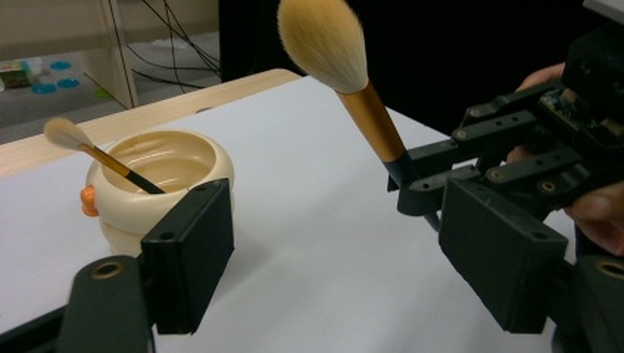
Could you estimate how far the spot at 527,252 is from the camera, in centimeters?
~6.5 centimeters.
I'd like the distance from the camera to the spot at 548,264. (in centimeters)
~6.5 centimeters.
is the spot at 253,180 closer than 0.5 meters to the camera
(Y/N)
Y.
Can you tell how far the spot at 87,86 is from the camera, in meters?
~1.708 meters.
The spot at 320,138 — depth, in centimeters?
~46.9 centimeters.
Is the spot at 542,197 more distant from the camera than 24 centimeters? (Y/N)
N.
